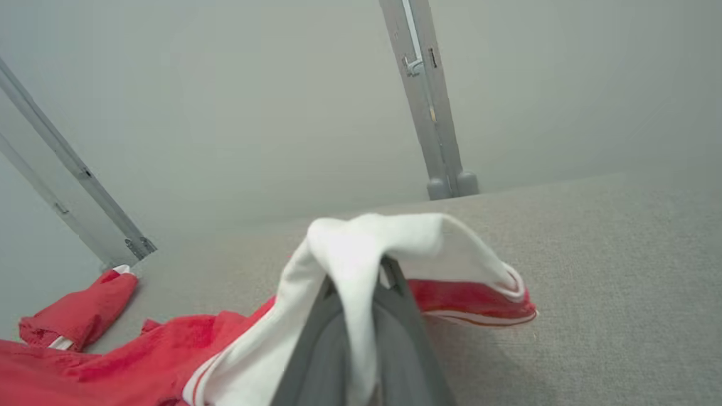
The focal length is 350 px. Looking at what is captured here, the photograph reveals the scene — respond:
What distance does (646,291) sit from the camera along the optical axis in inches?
10.57

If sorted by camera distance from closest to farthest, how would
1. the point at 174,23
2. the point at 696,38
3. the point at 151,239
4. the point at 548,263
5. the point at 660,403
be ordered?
the point at 660,403
the point at 548,263
the point at 696,38
the point at 174,23
the point at 151,239

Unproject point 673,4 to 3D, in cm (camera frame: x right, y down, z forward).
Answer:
(47.1, -30.0, 53.1)

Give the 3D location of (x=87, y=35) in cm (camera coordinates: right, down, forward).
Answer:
(-61.8, -38.1, 77.4)

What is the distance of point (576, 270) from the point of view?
0.305 m

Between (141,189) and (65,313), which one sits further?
(141,189)

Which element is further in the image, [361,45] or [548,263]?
[361,45]

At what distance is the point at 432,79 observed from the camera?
0.677m

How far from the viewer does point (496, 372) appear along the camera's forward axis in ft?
0.823

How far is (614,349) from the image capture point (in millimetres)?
240

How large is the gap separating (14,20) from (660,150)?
1.420 metres

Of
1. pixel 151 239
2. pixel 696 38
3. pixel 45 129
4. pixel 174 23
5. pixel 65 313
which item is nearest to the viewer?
pixel 65 313

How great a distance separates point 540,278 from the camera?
309 mm

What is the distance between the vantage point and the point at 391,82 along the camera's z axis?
69.2cm

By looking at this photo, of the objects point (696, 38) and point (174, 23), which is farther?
point (174, 23)

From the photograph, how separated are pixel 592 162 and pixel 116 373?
2.651ft

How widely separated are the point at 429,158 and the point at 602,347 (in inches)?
22.02

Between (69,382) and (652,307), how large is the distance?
45.4 cm

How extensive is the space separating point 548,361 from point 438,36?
0.561 m

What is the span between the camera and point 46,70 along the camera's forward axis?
85.3cm

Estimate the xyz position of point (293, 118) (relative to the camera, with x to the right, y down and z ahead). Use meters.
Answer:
(-0.149, -0.186, 0.782)

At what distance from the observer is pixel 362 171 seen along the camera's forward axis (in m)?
0.818

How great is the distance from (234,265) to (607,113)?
0.683 metres
